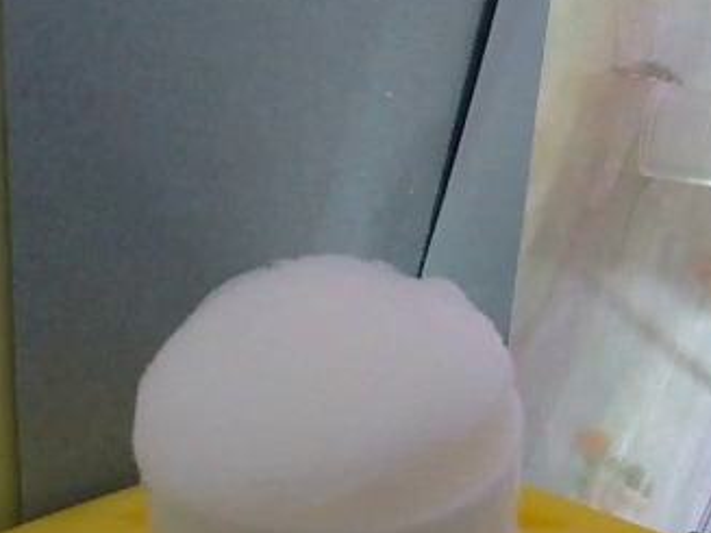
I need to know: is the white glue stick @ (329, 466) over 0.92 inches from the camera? Yes
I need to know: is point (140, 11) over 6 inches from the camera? No
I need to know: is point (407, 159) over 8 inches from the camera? No
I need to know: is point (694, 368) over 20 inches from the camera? No
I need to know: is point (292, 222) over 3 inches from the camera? Yes
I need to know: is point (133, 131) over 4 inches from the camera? No
